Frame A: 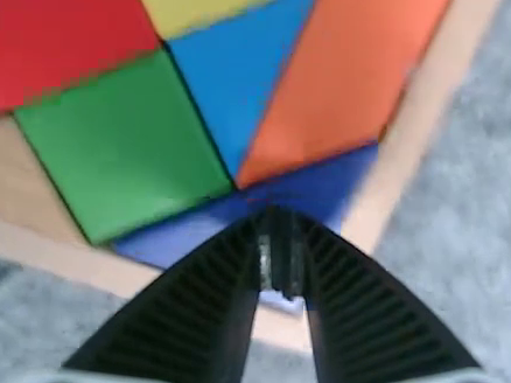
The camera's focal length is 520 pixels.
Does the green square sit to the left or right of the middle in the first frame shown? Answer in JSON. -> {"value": "left"}
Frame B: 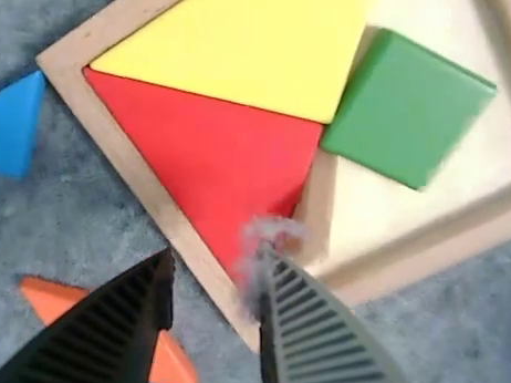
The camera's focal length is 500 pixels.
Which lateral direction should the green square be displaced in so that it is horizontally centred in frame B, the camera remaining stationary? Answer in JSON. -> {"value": "left"}
